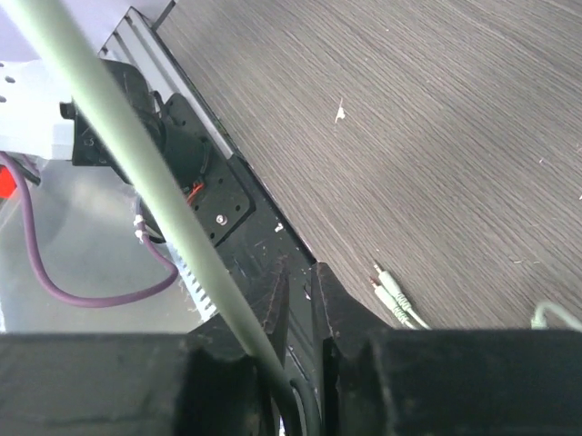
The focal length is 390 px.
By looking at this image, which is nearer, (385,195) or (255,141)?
(385,195)

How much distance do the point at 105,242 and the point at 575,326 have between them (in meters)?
0.50

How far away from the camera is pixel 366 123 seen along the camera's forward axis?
33.8cm

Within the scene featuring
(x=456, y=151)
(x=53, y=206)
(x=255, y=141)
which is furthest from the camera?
(x=53, y=206)

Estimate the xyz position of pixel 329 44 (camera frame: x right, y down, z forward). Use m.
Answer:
(0.038, -0.166, 0.377)

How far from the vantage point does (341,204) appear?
0.34 metres

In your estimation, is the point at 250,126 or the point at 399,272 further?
the point at 250,126

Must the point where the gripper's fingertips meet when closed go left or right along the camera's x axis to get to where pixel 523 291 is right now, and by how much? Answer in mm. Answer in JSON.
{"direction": "right", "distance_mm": 150}

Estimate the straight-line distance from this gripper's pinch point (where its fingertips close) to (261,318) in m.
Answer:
0.06

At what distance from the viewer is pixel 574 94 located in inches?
10.09

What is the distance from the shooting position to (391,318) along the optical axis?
295 mm

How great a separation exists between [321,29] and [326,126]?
105 mm

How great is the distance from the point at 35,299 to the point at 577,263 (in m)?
0.65

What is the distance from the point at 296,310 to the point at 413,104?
19.8cm

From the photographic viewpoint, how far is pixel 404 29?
1.101 ft

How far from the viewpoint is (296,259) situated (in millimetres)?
351

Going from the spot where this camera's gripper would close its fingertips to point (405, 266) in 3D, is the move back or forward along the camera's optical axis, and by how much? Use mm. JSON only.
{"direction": "forward", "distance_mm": 148}

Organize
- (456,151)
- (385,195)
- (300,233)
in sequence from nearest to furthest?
1. (456,151)
2. (385,195)
3. (300,233)

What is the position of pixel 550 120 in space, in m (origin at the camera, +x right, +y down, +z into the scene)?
(0.178, -0.067, 0.261)

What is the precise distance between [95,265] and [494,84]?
0.49 meters

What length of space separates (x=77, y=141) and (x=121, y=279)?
0.22 meters

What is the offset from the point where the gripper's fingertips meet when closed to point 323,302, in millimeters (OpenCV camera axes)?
(5, 2, -50)

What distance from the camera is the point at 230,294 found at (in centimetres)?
6.8

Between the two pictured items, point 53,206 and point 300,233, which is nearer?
point 300,233

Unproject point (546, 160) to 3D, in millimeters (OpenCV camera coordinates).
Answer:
(173, -39, 258)

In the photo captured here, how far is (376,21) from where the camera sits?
35.3 cm

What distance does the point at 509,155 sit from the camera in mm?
271
